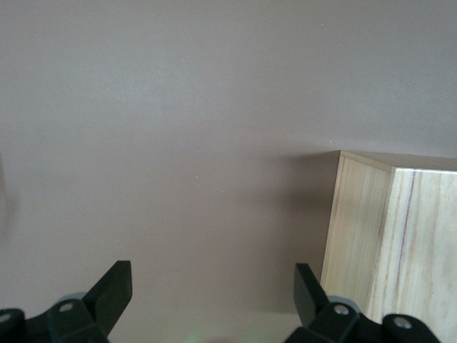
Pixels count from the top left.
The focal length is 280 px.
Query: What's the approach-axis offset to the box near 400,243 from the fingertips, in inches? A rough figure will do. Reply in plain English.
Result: Looking down the gripper's axis, the fingertips are behind the box near 400,243 by 10 inches.
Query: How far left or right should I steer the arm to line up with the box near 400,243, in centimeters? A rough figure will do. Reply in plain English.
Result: The left/right gap between the gripper fingers and the box near 400,243 measures 27 centimeters to the right.
